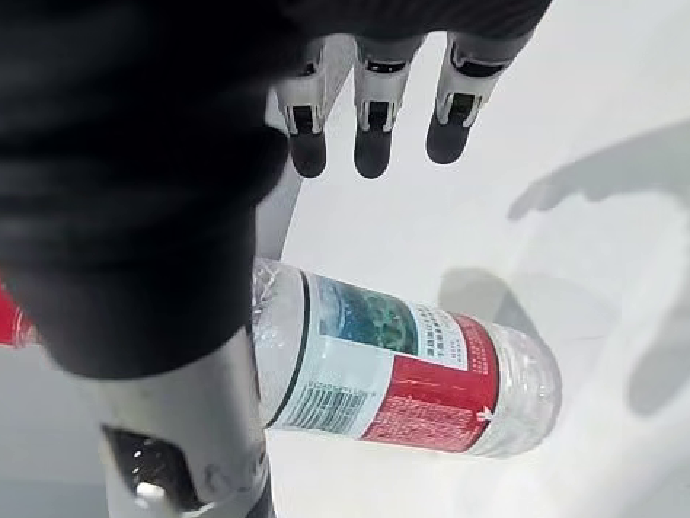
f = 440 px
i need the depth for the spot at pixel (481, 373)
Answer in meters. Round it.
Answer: Roughly 0.17 m
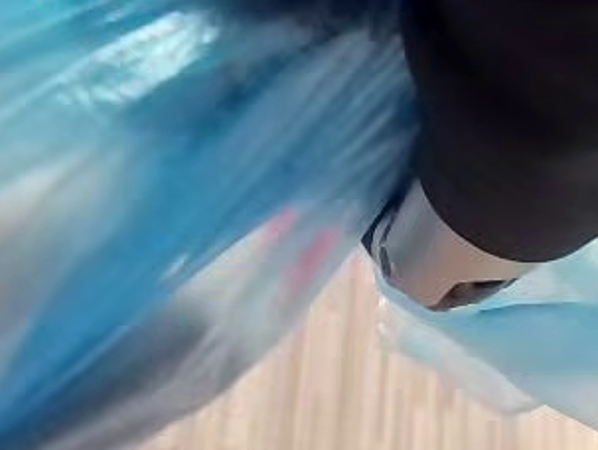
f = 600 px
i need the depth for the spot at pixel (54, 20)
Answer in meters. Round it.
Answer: Roughly 0.09 m
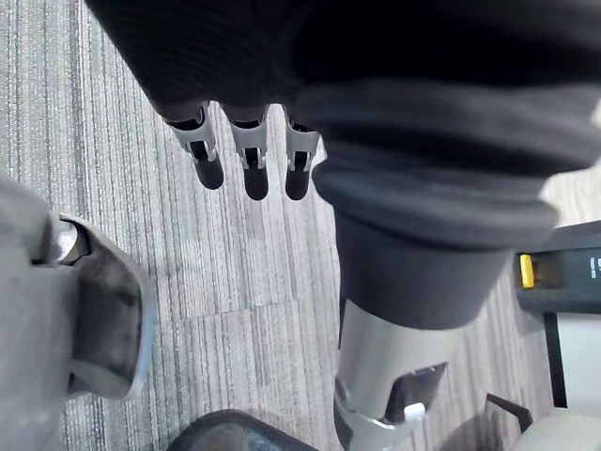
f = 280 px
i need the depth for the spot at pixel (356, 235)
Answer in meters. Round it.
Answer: Roughly 0.06 m
